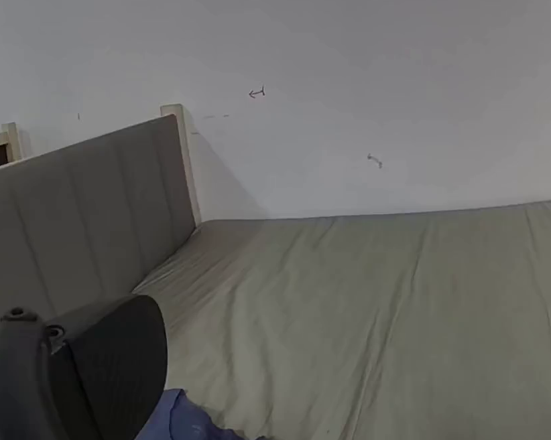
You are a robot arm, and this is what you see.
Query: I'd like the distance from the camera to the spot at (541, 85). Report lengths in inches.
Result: 33.0in
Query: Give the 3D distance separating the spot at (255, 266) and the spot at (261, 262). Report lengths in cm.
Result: 1.9cm
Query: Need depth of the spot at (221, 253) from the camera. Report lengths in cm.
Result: 102.8cm
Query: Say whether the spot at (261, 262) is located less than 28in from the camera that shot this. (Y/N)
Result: N
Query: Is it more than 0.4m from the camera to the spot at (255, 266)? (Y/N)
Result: Y
